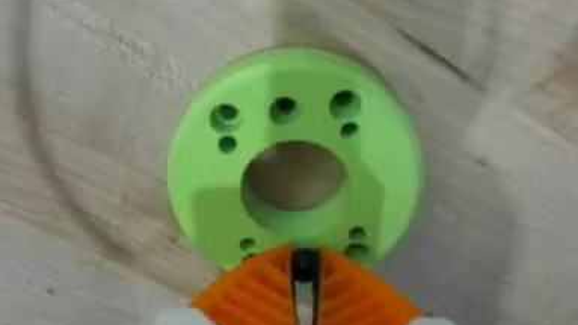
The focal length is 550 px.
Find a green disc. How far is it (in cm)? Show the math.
Pixel: (293, 95)
Edges: (169, 159), (419, 154)
Apparent size = sqrt((419 - 169)^2 + (159 - 154)^2) = 250 px
Real size ≈ 8.3 cm
Distance = focal length * real size / apparent size = 550 * 8.3 / 250 = 18.3 cm
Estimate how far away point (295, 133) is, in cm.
17.8
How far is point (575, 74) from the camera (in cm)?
18.8
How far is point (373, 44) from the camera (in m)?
0.183
